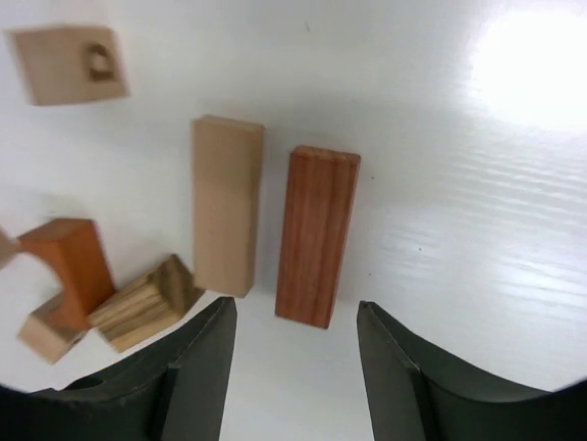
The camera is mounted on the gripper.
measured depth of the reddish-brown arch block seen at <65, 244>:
8.5 in
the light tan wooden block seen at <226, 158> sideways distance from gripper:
1.2 in left
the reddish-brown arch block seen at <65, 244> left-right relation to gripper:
Left
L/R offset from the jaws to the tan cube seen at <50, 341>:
6.1 in left
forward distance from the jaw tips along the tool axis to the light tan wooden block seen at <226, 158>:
2.7 in
